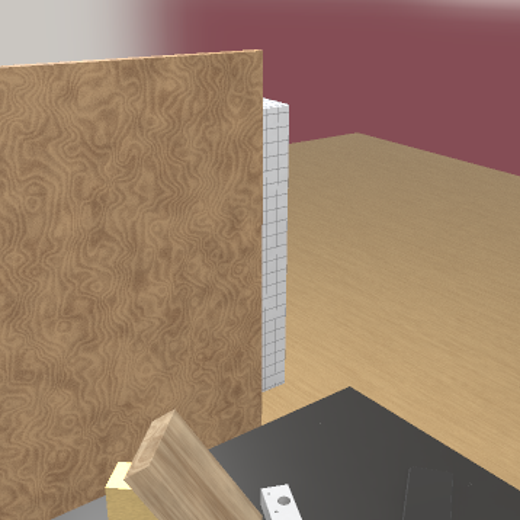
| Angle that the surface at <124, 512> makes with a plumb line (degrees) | 0° |
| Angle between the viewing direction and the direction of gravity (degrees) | 68° |
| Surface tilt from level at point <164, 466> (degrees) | 55° |
